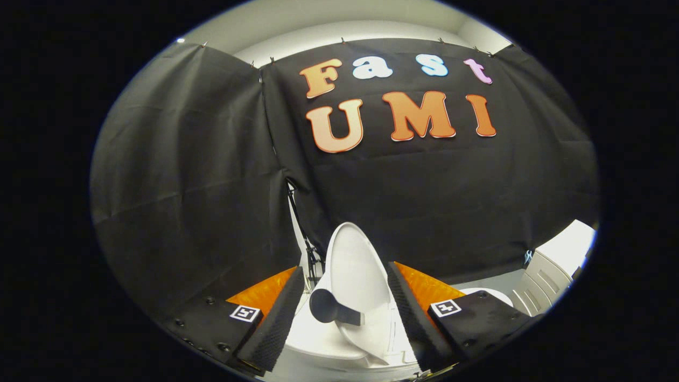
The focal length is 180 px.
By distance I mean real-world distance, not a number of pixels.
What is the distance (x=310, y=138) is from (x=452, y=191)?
90.8 centimetres

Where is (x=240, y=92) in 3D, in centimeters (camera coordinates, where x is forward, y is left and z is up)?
(73.5, 56.8, 64.7)

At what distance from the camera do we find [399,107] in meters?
0.84

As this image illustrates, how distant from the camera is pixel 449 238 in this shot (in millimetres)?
926

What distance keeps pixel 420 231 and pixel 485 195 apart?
501mm

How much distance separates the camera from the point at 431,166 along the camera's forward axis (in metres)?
0.86

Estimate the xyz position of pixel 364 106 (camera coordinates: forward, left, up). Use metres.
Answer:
(0.889, -0.139, 0.552)

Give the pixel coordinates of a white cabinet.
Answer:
(555,263)

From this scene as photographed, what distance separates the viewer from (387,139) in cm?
90.2

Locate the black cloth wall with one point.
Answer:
[183, 174]

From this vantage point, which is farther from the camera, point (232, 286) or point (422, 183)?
point (422, 183)

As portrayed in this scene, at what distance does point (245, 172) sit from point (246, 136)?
23.0 centimetres

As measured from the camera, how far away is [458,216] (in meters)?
0.88

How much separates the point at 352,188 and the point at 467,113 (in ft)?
2.93

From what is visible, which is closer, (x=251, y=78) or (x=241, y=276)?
(x=241, y=276)

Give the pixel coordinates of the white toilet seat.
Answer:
(318, 339)

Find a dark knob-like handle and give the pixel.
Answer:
[331, 308]

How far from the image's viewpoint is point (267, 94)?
93.2cm

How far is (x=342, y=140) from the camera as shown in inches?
38.02

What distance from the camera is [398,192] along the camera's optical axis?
947 millimetres

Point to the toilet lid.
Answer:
(353, 266)
